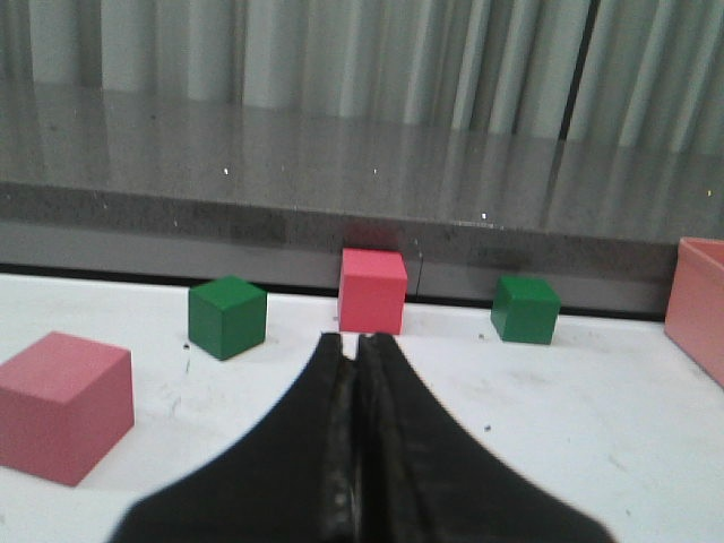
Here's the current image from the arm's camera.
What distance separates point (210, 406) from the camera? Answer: 40.6 cm
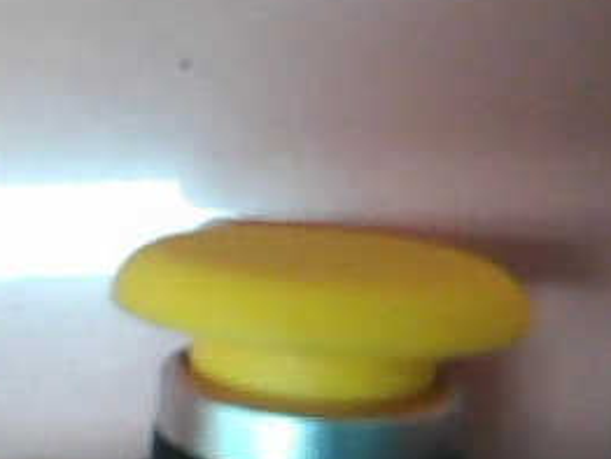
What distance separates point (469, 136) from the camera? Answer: 12.9 cm
